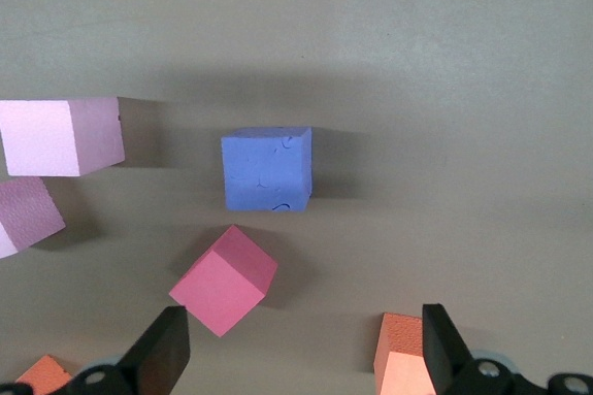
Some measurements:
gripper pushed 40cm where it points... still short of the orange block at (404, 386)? Nope
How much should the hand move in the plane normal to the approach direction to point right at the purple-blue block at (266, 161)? 3.8cm left and 4.6cm up
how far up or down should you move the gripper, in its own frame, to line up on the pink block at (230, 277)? 5.2cm down
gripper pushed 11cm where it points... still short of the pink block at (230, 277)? Yep
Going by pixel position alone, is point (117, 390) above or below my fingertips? Below
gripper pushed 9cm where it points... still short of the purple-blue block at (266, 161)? Yep
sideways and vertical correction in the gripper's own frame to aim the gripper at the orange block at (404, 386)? 7.5cm right and 15.2cm down
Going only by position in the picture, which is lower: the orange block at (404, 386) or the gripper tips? The orange block at (404, 386)
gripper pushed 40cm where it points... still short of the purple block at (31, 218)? Nope
